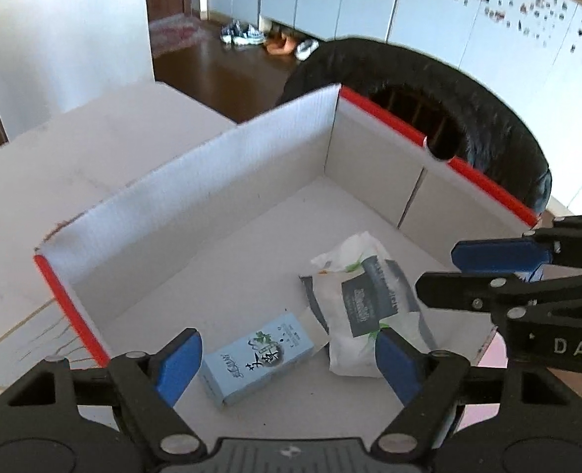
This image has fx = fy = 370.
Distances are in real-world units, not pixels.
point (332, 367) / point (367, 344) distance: 3.0 cm
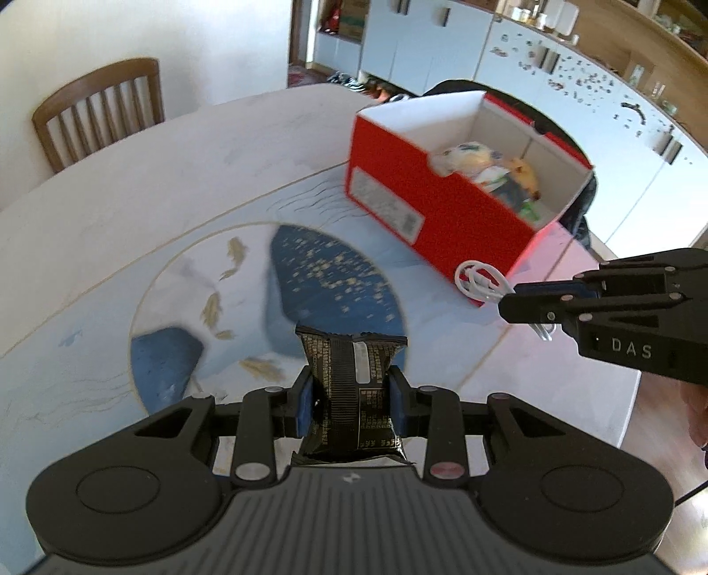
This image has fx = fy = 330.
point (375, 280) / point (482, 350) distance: 12.2 cm
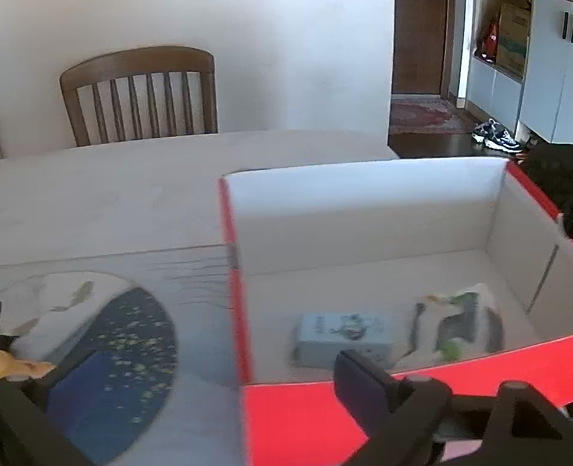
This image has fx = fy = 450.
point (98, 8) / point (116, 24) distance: 7.4 cm
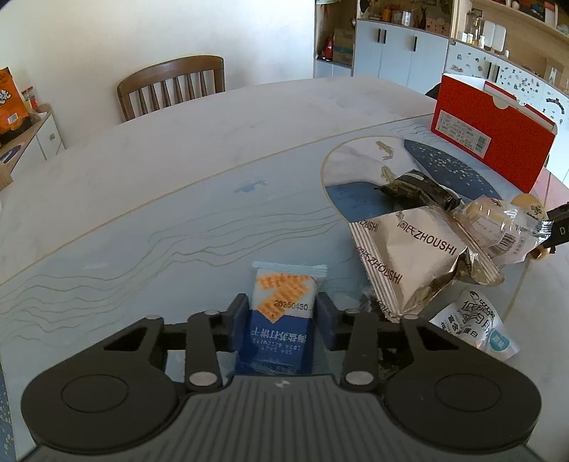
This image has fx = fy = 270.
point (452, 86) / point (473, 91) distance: 3.9 cm
